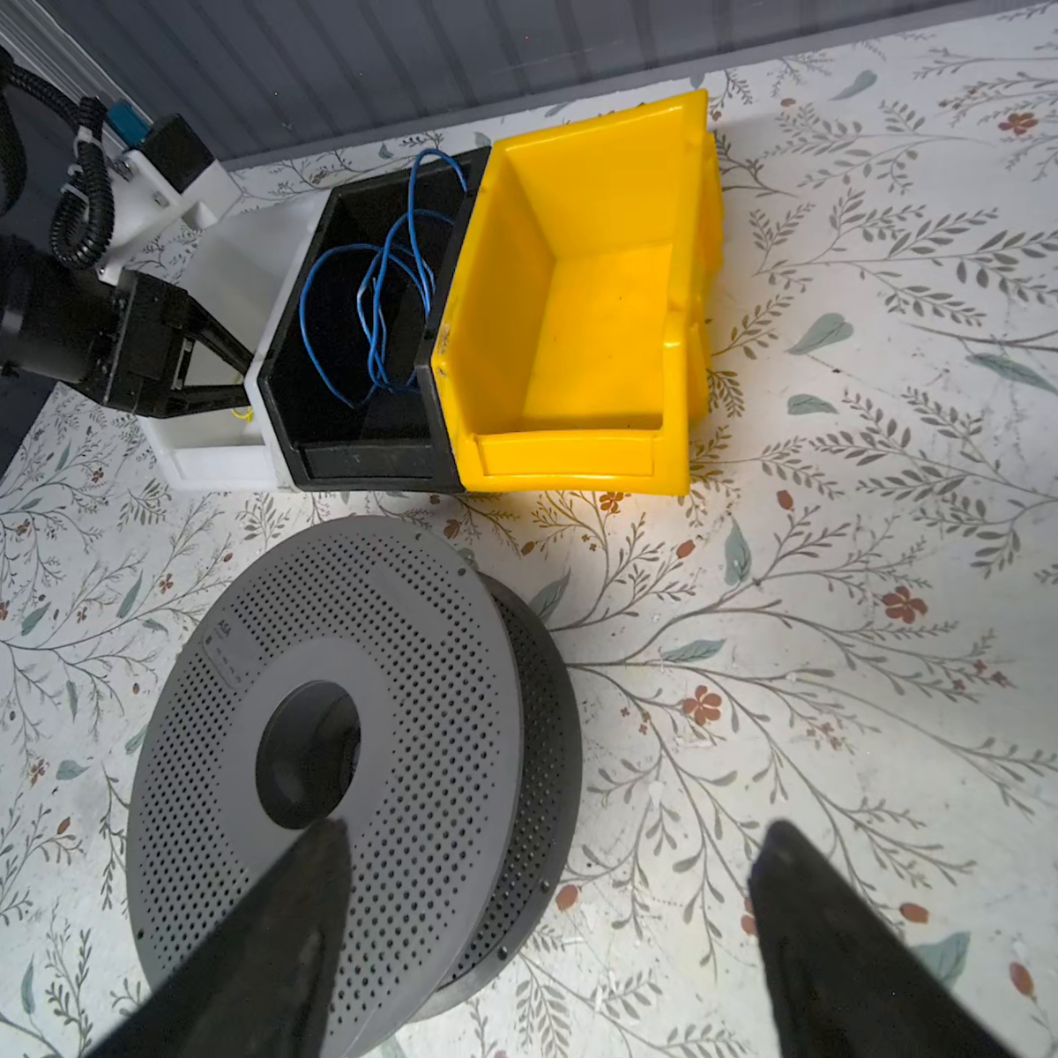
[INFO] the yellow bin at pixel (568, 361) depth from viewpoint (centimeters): 35.3
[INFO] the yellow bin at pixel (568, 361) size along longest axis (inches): 7.2
